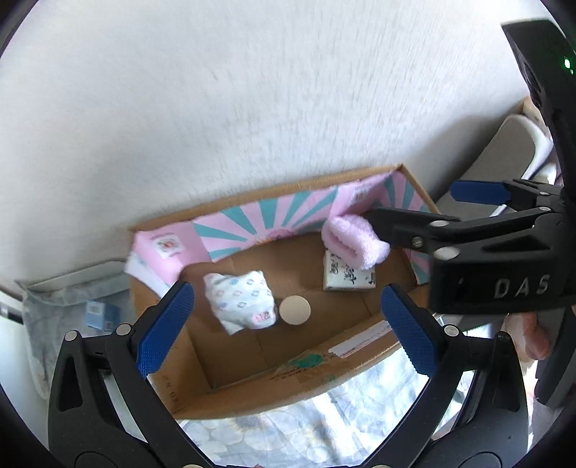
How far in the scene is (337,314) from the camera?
0.250m

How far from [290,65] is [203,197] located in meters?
0.132

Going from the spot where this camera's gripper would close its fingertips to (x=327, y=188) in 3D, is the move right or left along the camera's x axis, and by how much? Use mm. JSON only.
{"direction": "right", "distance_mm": 38}

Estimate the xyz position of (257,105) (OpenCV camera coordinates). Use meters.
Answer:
(-0.021, -0.089, 0.133)

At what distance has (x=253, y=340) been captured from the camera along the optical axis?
0.224m

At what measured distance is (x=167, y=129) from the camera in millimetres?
120

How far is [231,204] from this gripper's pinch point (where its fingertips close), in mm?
103

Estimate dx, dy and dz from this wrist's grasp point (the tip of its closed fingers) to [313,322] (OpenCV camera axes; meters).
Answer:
(0.029, 0.068, 0.113)

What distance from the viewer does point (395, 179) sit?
0.782 ft

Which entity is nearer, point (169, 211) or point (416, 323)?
point (416, 323)

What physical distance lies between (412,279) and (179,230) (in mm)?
294

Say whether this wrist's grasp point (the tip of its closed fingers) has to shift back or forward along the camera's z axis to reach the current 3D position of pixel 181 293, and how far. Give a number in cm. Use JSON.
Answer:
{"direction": "back", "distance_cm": 3.5}

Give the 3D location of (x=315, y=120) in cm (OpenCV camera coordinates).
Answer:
(2.2, -9.2, 16.1)

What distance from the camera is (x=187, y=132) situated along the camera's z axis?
0.129 meters

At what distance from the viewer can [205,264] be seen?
0.257 m

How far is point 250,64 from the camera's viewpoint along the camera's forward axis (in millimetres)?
104

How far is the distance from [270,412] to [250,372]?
0.053 meters

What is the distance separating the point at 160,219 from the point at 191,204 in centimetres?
3.3

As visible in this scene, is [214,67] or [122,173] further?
[122,173]

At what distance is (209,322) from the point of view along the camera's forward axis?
22.3cm

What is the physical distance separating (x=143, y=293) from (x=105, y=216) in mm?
80

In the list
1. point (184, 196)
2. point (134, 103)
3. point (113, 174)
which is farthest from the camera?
point (184, 196)

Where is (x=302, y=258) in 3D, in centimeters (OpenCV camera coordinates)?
(1.6, 3.0, 27.6)

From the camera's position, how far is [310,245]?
0.285m

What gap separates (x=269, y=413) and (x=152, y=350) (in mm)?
191

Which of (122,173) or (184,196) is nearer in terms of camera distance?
(122,173)

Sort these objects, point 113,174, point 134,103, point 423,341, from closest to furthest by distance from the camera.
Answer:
point 423,341 < point 134,103 < point 113,174
